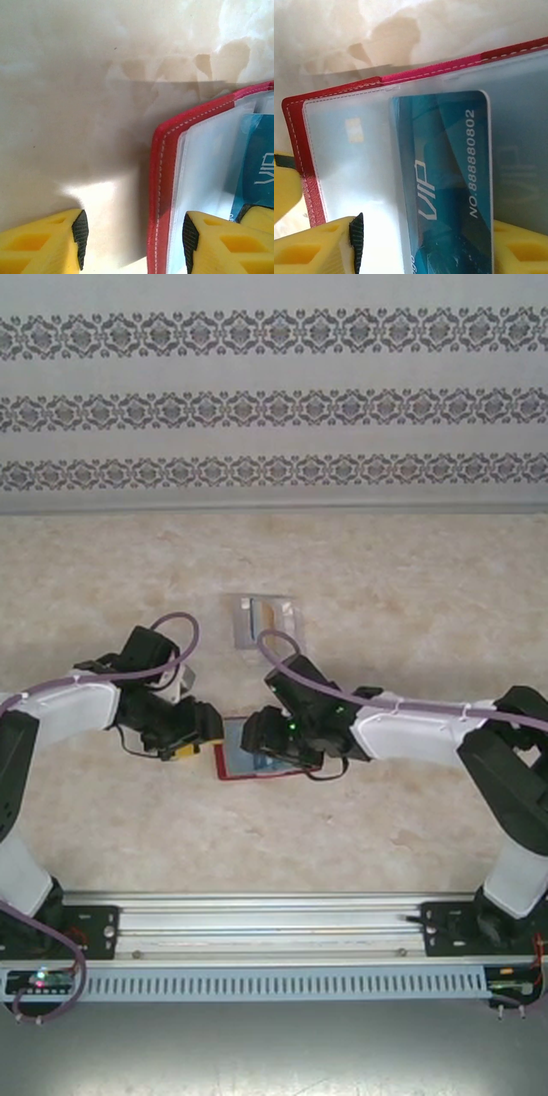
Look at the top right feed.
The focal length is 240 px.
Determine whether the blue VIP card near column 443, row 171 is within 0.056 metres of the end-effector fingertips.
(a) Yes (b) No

a

